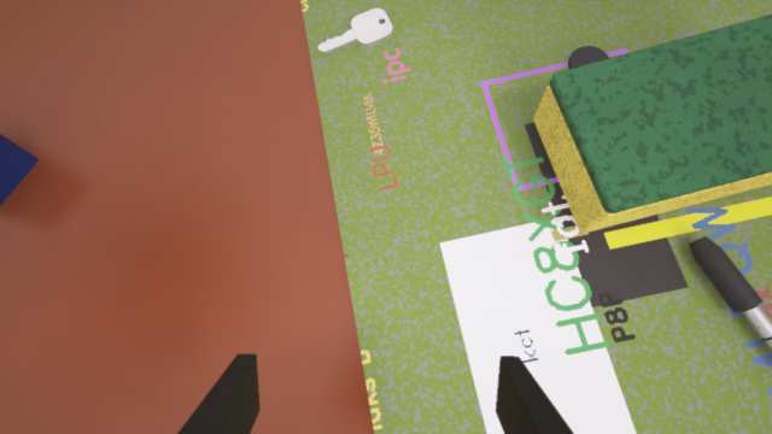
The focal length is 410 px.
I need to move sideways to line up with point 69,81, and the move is 18.8 centimetres to the left.
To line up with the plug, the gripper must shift right.
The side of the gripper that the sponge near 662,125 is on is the right.
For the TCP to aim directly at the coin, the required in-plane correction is 10.8 centimetres to the right and 10.0 centimetres up.
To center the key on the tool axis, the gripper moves 1.0 centimetres to the left and 11.7 centimetres up.
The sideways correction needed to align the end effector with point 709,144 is 12.8 centimetres to the right.
